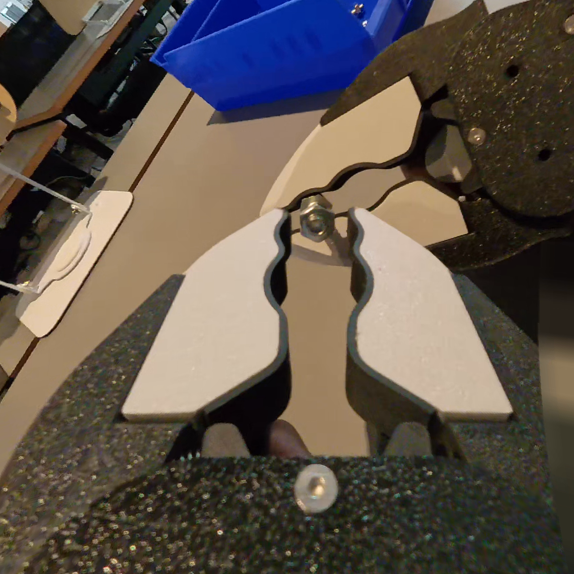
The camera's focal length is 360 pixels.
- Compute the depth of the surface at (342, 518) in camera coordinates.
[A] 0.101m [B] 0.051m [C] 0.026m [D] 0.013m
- B
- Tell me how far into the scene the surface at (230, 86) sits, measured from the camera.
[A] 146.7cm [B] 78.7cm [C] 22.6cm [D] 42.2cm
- D
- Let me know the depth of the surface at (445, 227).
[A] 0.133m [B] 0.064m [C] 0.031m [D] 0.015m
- A
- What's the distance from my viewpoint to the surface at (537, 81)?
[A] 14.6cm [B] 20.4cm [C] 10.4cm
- C
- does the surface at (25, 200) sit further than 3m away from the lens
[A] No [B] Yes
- A
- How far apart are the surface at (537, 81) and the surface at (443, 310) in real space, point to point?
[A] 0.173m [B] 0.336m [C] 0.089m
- C
